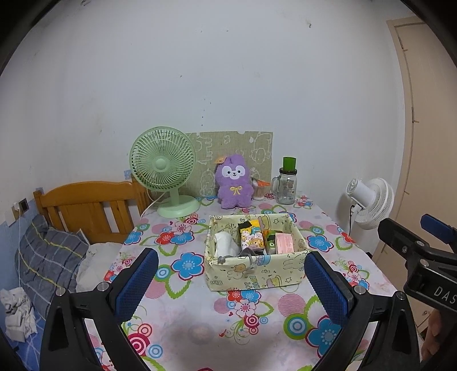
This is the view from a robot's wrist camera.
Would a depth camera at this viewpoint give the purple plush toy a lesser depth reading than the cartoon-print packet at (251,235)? No.
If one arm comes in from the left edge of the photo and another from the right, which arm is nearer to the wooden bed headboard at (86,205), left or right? Left.
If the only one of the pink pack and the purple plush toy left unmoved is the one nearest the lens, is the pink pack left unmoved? Yes.
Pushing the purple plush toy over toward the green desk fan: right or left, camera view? Left.
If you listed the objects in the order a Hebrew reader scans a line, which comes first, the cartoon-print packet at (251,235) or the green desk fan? The cartoon-print packet.
